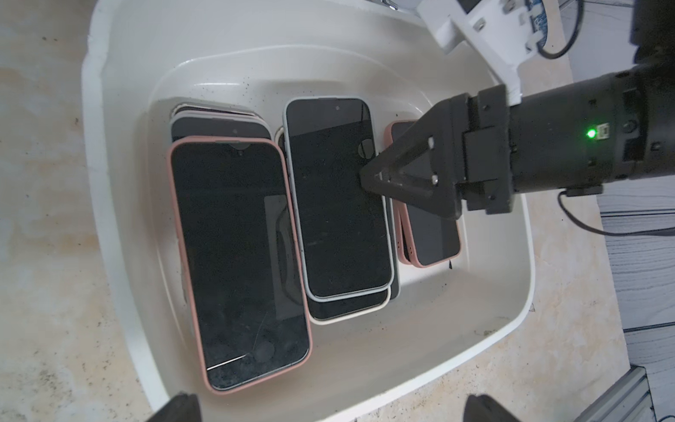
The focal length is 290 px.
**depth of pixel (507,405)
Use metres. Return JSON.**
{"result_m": 0.367}

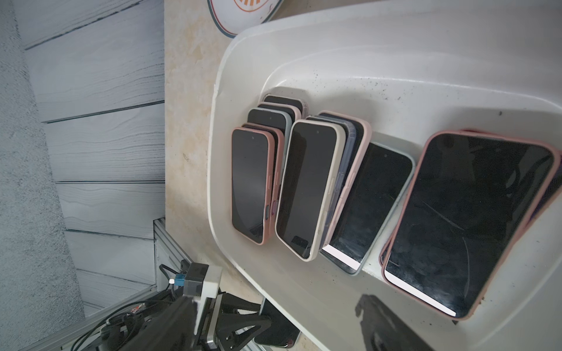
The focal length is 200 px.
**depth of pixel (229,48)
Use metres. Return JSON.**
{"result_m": 0.231}

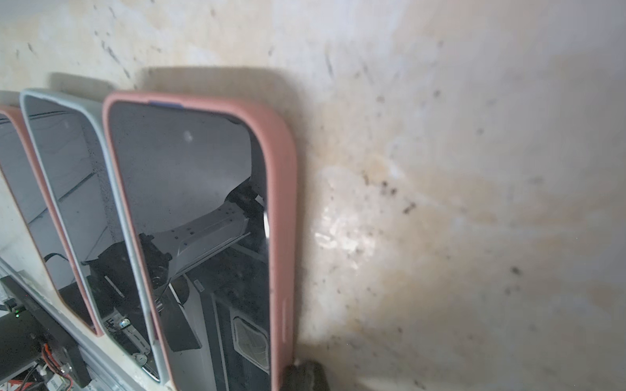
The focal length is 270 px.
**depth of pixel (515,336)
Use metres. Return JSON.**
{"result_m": 0.053}

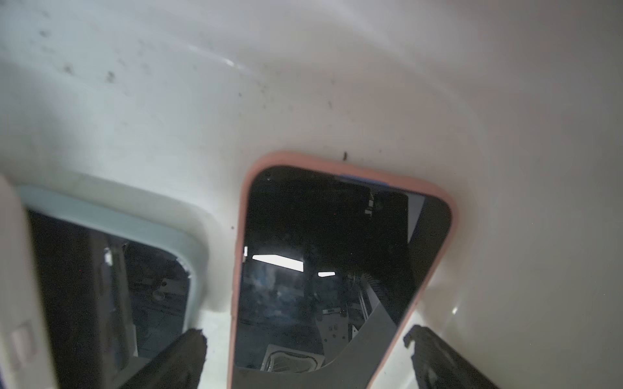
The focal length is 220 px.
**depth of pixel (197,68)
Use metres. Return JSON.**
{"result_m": 0.063}

